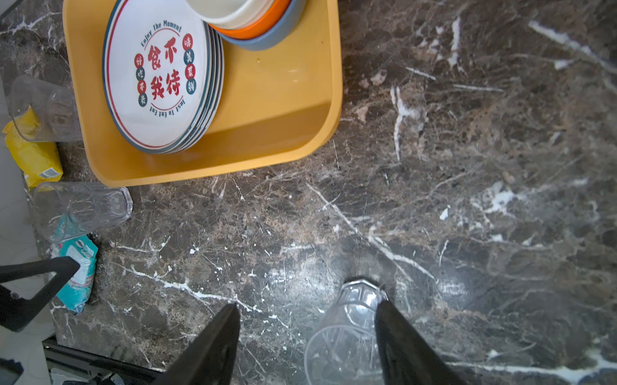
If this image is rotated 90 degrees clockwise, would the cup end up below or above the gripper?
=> Above.
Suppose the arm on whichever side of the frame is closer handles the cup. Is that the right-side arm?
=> No.
